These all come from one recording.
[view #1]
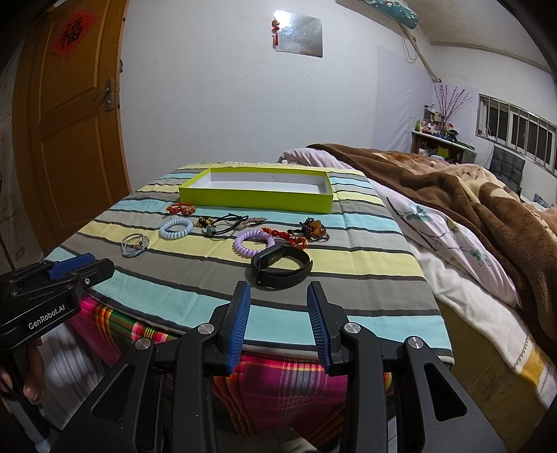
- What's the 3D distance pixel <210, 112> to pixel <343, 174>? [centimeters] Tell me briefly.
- Roughly 114.2 cm in a straight line.
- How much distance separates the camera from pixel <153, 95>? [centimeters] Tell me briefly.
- 101.7 cm or so.
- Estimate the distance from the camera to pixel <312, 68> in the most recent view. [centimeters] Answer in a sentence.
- It's about 127.1 cm away.
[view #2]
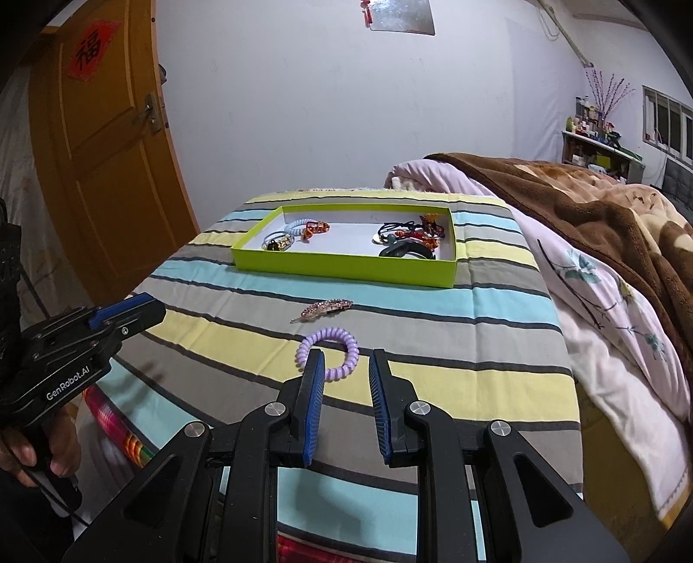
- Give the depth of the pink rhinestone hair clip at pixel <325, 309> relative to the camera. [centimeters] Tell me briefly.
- Estimated at 26.1 cm.
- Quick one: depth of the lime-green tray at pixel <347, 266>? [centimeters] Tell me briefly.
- Approximately 29.0 cm.
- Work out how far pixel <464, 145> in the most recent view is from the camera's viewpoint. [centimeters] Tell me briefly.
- About 137.6 cm from the camera.
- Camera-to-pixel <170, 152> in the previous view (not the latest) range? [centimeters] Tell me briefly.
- About 127.2 cm from the camera.
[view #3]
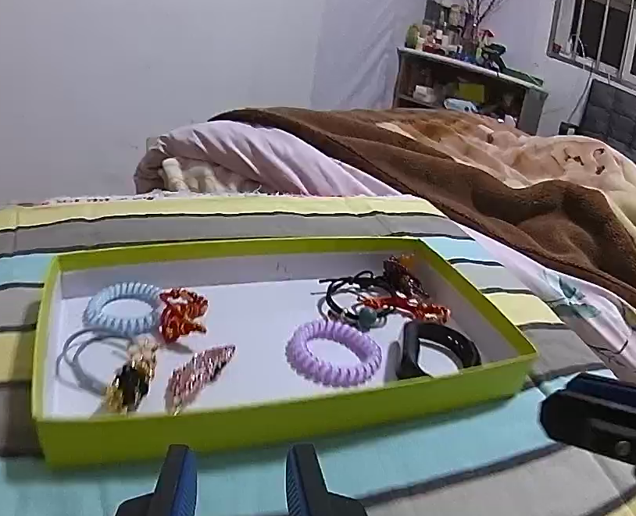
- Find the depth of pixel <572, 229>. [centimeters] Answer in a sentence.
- The depth is 69.0 cm.
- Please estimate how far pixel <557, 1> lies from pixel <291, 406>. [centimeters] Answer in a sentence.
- The distance is about 285.5 cm.
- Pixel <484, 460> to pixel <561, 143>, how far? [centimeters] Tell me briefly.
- Close to 118.0 cm.
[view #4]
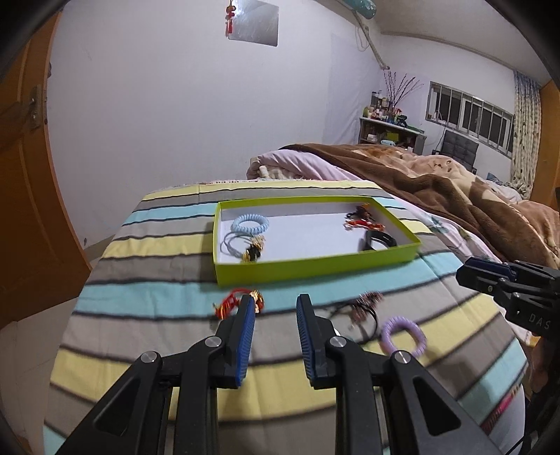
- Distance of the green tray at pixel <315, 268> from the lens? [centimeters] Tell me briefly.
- Approximately 23.7 cm.
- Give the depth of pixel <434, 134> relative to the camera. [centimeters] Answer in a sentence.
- Its depth is about 178.8 cm.
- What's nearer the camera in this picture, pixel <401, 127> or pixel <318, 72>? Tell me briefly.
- Pixel <318, 72>, it seems.
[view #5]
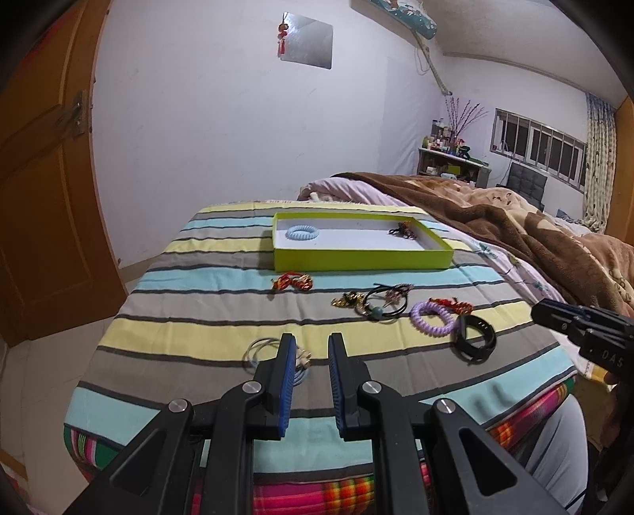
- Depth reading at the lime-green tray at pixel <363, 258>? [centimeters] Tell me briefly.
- 32.4 cm.
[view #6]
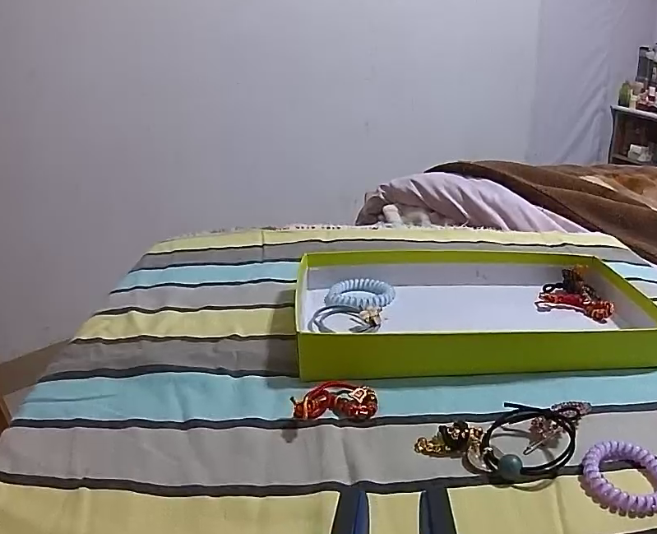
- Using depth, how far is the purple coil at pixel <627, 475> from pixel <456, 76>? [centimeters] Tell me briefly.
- Roughly 171.1 cm in a straight line.
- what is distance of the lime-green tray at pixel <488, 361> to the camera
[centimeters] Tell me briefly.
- 31.2 cm, roughly.
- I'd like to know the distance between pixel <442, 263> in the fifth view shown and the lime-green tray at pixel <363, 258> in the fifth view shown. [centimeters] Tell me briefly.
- About 14.1 cm.
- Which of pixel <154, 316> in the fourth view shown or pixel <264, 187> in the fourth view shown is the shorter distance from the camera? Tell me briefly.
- Looks like pixel <154, 316> in the fourth view shown.
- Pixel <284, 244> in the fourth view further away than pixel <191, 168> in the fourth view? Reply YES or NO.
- NO
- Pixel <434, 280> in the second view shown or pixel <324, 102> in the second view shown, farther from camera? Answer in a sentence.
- The more distant is pixel <324, 102> in the second view shown.
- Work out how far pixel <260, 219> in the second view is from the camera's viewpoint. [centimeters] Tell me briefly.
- 49.4 cm.
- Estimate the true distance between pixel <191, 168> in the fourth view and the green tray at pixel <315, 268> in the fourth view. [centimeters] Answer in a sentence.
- That's roughly 124.1 cm.
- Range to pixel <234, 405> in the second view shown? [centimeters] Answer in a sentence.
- I'd say 18.7 cm.
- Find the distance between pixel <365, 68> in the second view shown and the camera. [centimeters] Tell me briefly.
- Looks like 102.8 cm.
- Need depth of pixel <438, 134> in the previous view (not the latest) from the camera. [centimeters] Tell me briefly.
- 215.7 cm or so.
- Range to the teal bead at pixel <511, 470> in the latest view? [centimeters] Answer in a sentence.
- Its depth is about 22.5 cm.
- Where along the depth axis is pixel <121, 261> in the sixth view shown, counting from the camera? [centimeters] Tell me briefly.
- About 134.2 cm from the camera.
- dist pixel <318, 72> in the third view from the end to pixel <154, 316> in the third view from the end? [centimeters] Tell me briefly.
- Just about 201.0 cm.
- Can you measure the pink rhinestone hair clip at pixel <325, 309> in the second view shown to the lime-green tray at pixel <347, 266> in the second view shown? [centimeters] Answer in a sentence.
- The distance is about 5.7 cm.
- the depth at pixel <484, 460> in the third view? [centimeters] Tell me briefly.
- About 23.3 cm.
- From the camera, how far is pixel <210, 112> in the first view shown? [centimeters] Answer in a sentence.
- The camera is 123.6 cm from pixel <210, 112> in the first view shown.
